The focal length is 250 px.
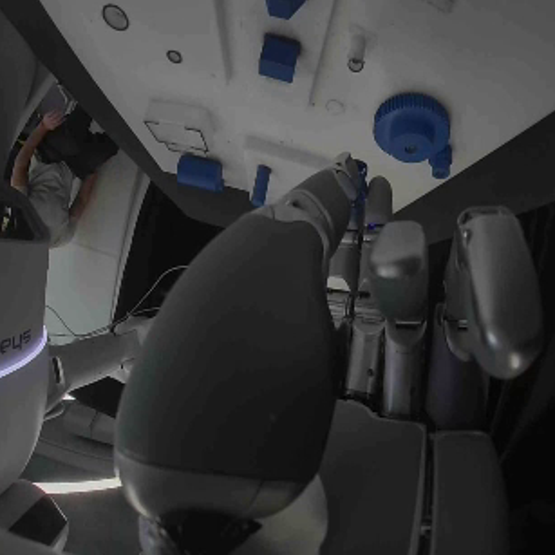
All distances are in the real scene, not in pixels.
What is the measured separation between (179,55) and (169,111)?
0.078 meters

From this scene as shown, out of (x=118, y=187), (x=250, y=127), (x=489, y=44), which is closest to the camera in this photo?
(x=489, y=44)

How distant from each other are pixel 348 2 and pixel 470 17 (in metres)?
0.067

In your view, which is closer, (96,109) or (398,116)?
(398,116)

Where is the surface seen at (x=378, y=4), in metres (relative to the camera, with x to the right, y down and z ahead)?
(0.051, -0.114, 0.090)

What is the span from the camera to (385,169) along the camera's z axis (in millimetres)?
233

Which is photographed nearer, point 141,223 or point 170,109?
point 170,109

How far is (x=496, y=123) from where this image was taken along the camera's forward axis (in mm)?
122

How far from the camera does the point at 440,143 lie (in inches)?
6.00

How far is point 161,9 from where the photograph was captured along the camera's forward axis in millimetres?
109

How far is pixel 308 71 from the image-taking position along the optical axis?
13.9 centimetres

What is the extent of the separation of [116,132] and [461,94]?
16.86 inches

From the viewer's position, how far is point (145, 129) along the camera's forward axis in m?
0.272

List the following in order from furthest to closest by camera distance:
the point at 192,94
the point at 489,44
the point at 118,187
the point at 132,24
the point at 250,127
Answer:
the point at 118,187
the point at 250,127
the point at 192,94
the point at 132,24
the point at 489,44

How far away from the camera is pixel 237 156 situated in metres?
0.295

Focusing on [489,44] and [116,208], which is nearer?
[489,44]

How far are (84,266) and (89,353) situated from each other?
4.443 ft

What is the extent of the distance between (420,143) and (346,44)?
0.081 metres

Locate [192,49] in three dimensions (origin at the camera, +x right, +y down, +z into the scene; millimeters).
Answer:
(-63, -126, 139)

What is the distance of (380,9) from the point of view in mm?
92

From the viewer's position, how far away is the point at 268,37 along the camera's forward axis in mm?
119

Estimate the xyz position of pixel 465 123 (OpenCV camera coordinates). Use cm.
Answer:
(14.2, -9.2, 13.7)

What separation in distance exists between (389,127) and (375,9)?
0.077 m
